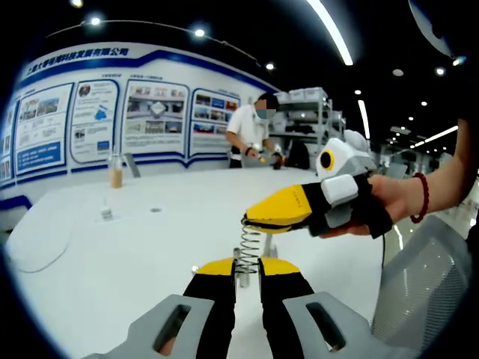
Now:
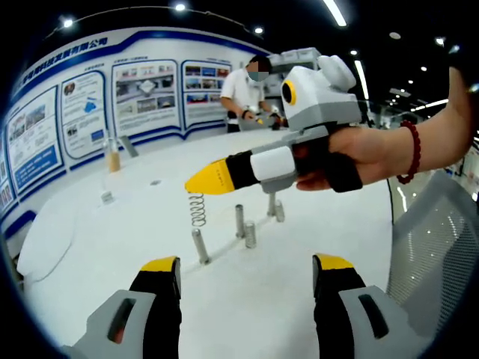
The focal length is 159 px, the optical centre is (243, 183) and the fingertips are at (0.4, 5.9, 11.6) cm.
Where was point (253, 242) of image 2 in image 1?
[247, 282]
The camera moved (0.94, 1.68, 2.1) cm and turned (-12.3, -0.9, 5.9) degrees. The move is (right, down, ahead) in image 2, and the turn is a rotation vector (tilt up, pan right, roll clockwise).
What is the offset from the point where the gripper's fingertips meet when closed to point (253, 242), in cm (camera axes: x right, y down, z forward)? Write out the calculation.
Match in image 1: (247, 282)
Lens distortion: too large to triangulate
Depth by eye ≈ 22.9 cm
Right of the camera ≈ 1.6 cm
Down from the camera ≈ 8.9 cm
Offset = (right, down, depth) - fingertips = (1.6, 8.9, 22.9) - (0.4, 5.9, 11.6) = (1.2, 3.0, 11.3) cm
Would closing now pinch that exact spot? no
